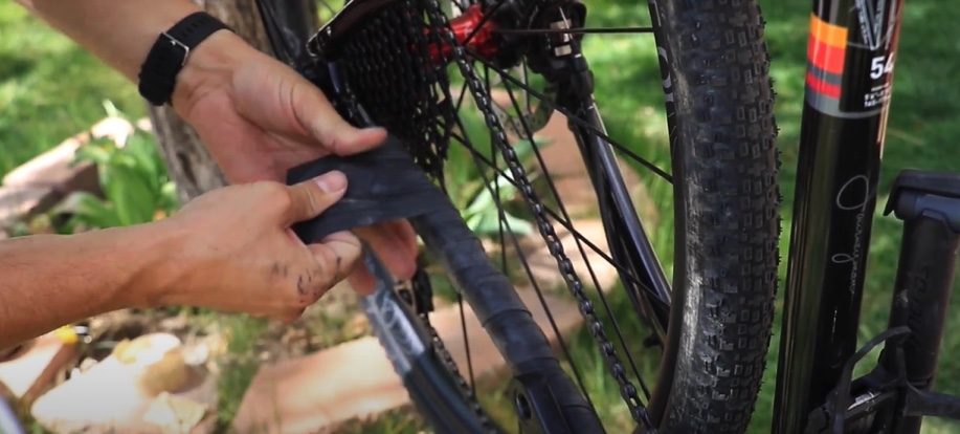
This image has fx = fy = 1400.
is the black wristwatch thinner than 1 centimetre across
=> Nope
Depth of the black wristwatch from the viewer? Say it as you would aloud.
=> Eighty-three centimetres
